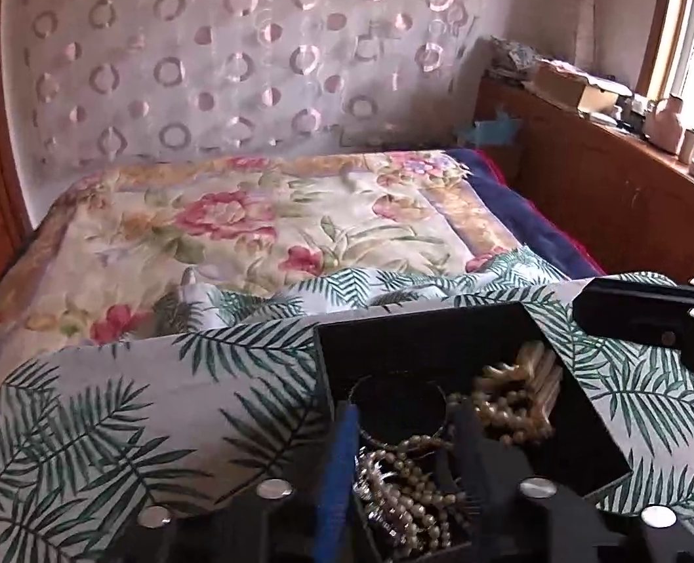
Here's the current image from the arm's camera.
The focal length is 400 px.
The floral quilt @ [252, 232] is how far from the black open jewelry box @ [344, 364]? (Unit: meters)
0.759 meters
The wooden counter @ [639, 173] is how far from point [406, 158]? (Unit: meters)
0.857 meters
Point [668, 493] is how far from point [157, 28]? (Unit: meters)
2.087 meters
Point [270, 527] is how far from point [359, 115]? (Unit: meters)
2.079 meters
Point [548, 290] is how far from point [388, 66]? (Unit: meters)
1.825 meters
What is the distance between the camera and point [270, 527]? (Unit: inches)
2.6 inches
